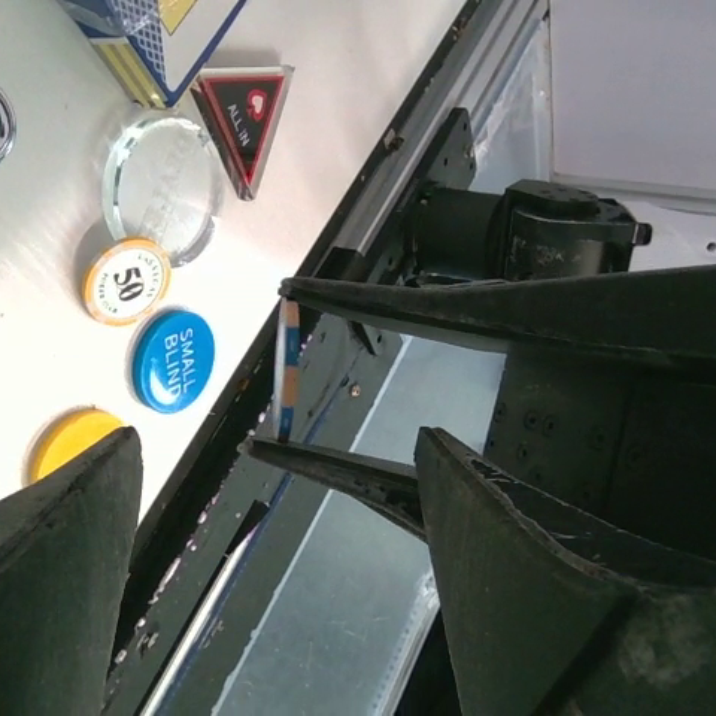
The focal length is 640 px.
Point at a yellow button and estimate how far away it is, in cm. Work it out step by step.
Location: (85, 425)
Edges: (32, 462), (106, 412)
Apparent size = sqrt((106 - 32)^2 + (462 - 412)^2) = 89 px
Physical size: about 3.6 cm
Distance from the camera = focal length * physical size / apparent size = 640 * 3.6 / 89 = 25.9 cm
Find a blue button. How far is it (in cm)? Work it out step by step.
Location: (173, 354)
Edges: (173, 311), (173, 412)
Apparent size = 412 - 311 = 101 px
Physical size: about 5.0 cm
Distance from the camera = focal length * physical size / apparent size = 640 * 5.0 / 101 = 31.7 cm
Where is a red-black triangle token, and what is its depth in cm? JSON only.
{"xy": [240, 96], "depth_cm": 29.2}
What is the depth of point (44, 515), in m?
0.090
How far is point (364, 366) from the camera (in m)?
0.472
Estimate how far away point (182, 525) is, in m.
0.357
